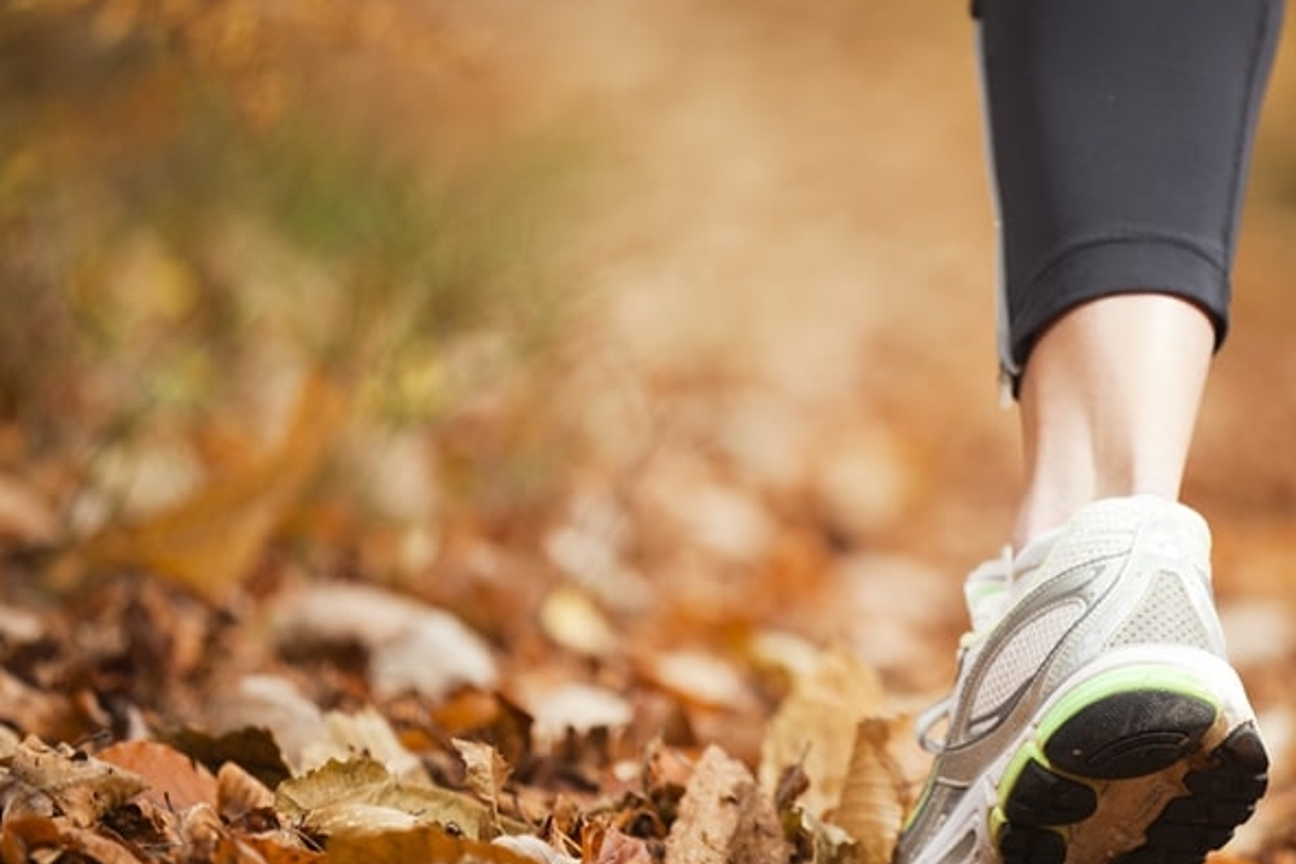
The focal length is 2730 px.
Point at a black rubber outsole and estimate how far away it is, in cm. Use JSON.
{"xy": [1126, 760], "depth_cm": 91.0}
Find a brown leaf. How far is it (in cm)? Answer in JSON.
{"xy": [222, 510], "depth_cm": 129.2}
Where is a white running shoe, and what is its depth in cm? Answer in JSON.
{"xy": [1084, 720], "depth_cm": 90.6}
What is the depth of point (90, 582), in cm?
126.7
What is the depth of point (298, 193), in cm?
165.0
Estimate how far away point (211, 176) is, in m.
1.71
